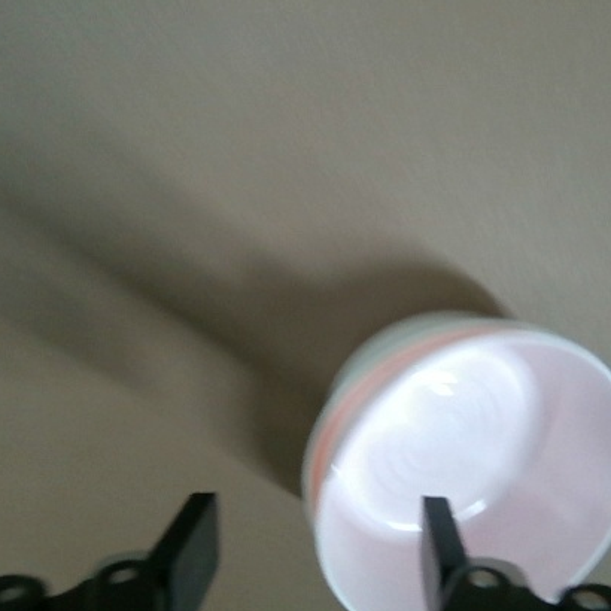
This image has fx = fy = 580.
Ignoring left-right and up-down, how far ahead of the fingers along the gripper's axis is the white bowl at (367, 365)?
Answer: 46 mm in the pointing direction.
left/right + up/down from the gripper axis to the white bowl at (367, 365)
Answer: Go 15 mm right and 45 mm up.
